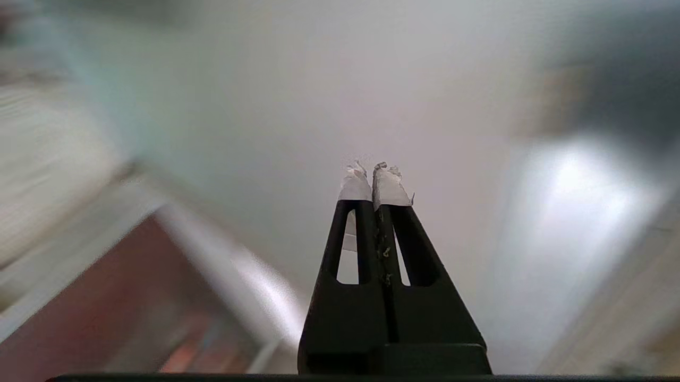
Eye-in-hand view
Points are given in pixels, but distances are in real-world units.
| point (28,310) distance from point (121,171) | 23.2 cm. |
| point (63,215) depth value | 51.9 cm. |
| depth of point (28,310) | 48.4 cm. |
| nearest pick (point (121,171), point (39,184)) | Point (39,184). |
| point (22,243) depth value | 48.1 cm. |
